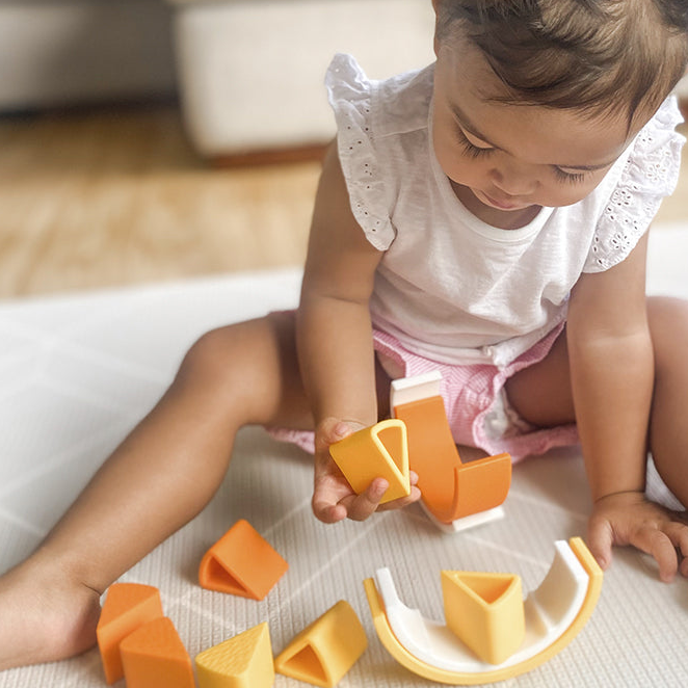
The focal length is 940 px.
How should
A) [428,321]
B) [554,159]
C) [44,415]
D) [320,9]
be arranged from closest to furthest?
[554,159]
[428,321]
[44,415]
[320,9]

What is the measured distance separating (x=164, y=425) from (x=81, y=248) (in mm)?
811

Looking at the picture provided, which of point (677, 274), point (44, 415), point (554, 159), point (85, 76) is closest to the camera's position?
point (554, 159)

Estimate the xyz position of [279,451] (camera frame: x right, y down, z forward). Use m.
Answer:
(-0.05, 0.08, 0.75)

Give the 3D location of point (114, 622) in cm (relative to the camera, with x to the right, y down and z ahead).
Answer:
(-13, 15, 53)

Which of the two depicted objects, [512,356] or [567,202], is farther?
[512,356]

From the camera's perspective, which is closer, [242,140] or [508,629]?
[508,629]

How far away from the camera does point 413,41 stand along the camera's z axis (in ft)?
5.16

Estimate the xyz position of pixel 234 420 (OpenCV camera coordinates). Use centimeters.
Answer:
(-7, 5, 63)

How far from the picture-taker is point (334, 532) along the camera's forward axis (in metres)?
0.64

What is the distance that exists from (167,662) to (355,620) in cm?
11

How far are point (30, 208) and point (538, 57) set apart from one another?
133 cm

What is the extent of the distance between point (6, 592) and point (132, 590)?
68mm

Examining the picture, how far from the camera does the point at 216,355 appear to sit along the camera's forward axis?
2.14 ft

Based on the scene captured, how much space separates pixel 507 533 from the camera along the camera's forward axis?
2.06ft

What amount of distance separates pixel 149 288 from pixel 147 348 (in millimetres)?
193

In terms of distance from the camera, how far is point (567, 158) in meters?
0.47

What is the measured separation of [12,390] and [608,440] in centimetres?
55

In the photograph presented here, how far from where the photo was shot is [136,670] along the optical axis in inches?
19.7

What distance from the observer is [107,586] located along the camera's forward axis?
1.89 ft

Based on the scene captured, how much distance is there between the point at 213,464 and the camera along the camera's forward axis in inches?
24.4

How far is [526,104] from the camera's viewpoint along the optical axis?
451 mm

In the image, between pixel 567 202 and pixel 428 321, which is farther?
pixel 428 321
